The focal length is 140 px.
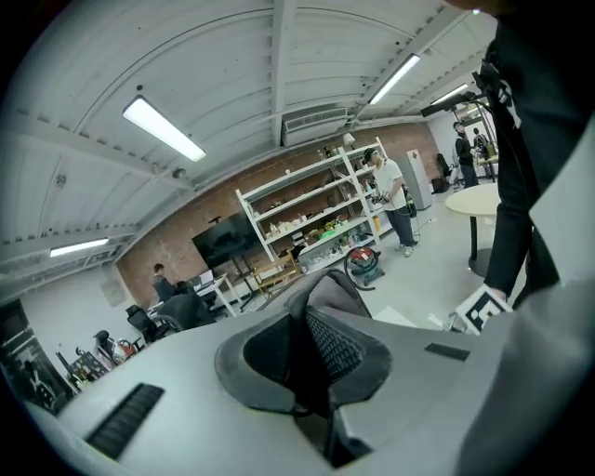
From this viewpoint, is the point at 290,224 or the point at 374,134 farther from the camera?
the point at 374,134

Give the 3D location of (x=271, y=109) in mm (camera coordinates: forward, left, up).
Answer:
(1712, 427, 2004)

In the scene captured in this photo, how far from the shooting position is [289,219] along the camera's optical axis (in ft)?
9.764

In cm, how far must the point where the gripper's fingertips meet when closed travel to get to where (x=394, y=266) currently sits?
222.5

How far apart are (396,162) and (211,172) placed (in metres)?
4.470

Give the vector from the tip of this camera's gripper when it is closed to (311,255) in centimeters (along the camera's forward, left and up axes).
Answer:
(282.6, -27.5, -31.5)

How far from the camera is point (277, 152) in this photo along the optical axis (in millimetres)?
2722

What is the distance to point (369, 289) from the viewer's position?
164.5 cm

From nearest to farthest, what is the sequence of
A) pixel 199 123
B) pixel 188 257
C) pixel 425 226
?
pixel 199 123, pixel 425 226, pixel 188 257

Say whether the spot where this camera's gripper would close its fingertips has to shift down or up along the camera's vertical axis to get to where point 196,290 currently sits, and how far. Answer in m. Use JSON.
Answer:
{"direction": "down", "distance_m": 1.069}

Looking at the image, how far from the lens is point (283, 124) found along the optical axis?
2026mm

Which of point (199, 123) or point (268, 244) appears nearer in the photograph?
point (199, 123)

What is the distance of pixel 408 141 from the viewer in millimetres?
3240

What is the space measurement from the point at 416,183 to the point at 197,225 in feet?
17.274

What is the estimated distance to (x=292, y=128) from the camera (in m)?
2.098

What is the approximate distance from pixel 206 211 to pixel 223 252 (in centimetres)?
106.5

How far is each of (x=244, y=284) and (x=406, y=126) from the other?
22.064ft

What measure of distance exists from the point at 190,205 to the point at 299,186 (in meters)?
2.514

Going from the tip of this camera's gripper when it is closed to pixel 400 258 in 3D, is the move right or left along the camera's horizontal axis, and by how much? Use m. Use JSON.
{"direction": "right", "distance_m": 1.560}

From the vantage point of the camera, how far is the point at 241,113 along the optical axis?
5.131ft

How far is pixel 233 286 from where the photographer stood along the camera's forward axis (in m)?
2.976

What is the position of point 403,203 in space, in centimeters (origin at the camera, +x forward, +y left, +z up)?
(167.8, -148.3, 48.9)

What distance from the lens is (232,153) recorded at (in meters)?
2.522

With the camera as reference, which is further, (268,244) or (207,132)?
(268,244)

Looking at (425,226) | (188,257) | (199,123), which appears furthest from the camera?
(188,257)

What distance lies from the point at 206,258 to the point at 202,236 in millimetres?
443

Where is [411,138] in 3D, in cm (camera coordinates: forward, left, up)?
(325.0, -366.1, 321.4)
